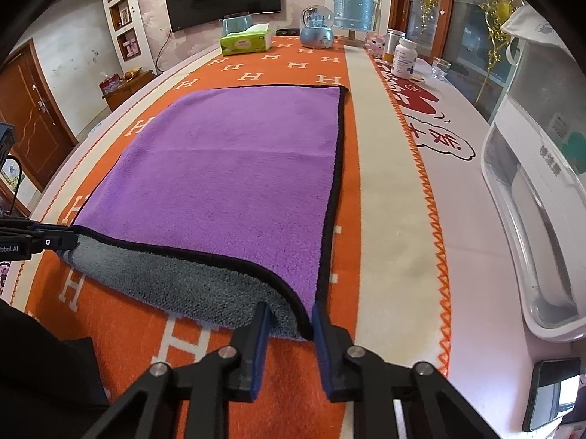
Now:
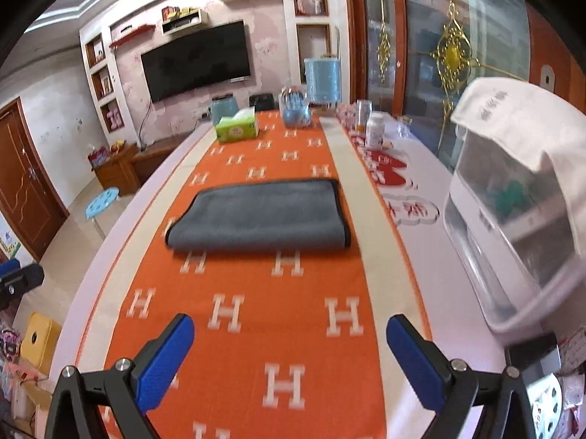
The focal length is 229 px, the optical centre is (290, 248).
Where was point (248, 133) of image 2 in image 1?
[257, 45]
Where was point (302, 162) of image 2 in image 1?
[309, 71]
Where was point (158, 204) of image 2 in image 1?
[135, 109]
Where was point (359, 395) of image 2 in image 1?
[300, 396]
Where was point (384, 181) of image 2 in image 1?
[409, 104]
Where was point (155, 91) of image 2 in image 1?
[176, 19]
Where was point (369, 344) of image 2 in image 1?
[342, 309]
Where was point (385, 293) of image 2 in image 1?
[388, 228]
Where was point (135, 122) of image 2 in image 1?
[152, 50]
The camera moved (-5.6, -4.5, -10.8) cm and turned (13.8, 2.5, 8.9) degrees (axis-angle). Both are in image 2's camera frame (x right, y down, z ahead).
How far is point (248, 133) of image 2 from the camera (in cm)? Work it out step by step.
Same point in image 1: (257, 45)
Lens distortion: too large to triangulate
Depth by eye ≈ 66.1 cm
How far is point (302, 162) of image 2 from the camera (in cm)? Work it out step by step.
Same point in image 1: (309, 71)
Lens distortion: too large to triangulate
Depth by eye ≈ 53.3 cm
